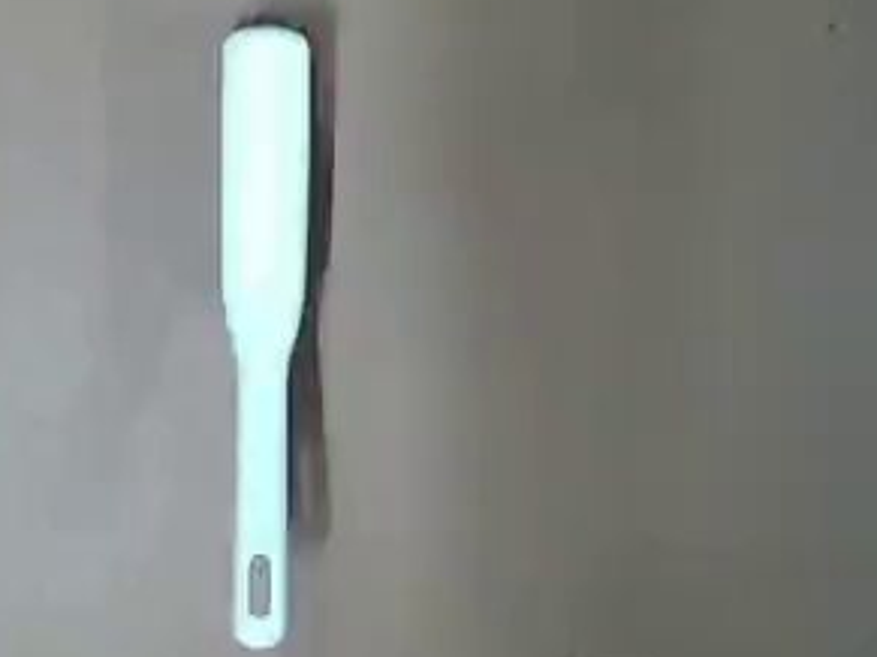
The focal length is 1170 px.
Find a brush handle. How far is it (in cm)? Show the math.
Pixel: (260, 577)
Opposite edges: (262, 366), (262, 646)
Apparent size = 646 - 366 = 280 px
Real size ≈ 12.6 cm
Depth = focal length · real size / apparent size = 1170 · 12.6 / 280 = 52.6 cm
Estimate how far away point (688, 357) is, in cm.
58.7
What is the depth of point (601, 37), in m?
0.562
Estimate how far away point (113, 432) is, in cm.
59.6
